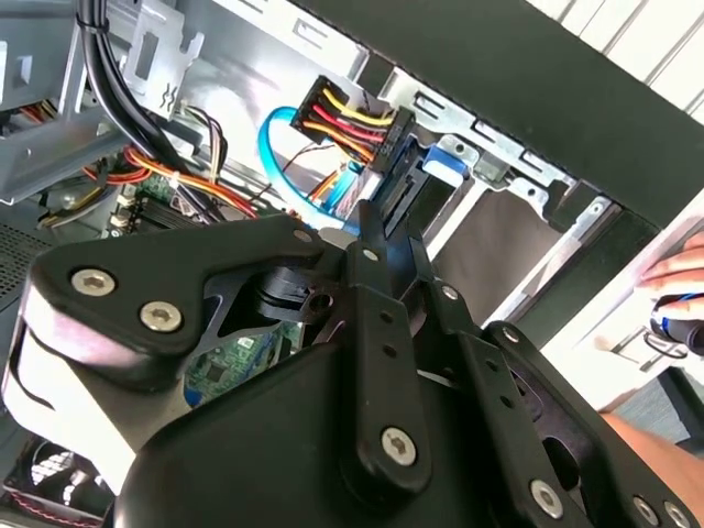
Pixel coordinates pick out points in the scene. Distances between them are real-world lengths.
Measure how far pixel (438, 359) and pixel (497, 23) are from each other.
107 mm.
How much is the distance from pixel (447, 497) to pixel (136, 477)?
45 mm.
Please verify whether the lens is less than 20 mm from pixel (136, 477). Yes or no?
No.
Pixel (587, 366) and pixel (476, 376): distance?
403 mm.
